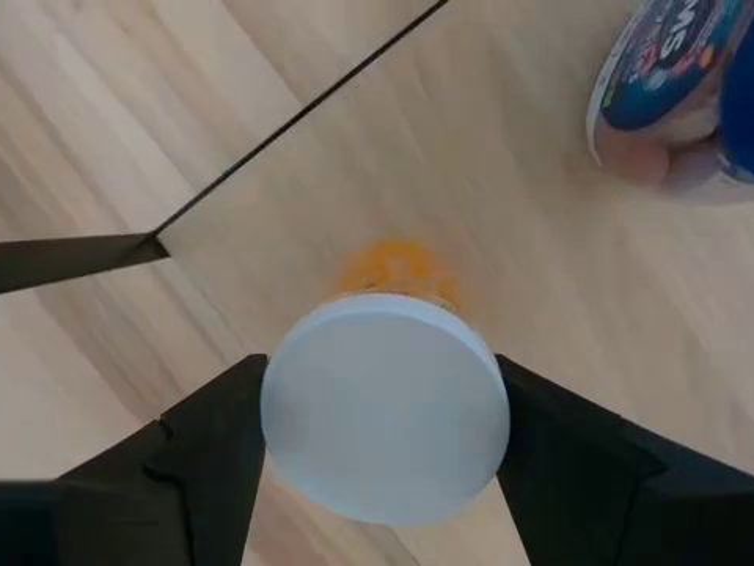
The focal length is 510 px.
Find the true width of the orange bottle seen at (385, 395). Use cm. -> Maybe 4.4 centimetres.
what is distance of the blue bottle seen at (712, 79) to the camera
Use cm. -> Approximately 10.0 centimetres.
